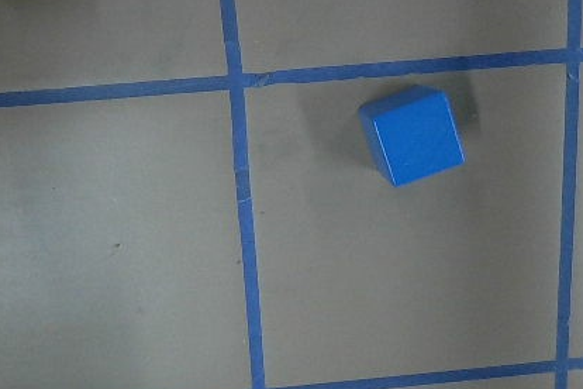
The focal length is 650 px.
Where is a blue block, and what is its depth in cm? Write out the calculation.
Pixel: (410, 126)
Edge pixels: (398, 93), (425, 175)
Apparent span = √((425 - 398)² + (175 - 93)²) = 86 px
Physical span ≈ 5.7 cm
Depth = focal length × physical span / apparent span = 650 × 5.7 / 86 = 43.1 cm
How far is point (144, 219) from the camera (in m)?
0.47
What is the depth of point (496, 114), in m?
0.47
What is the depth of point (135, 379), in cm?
49.8
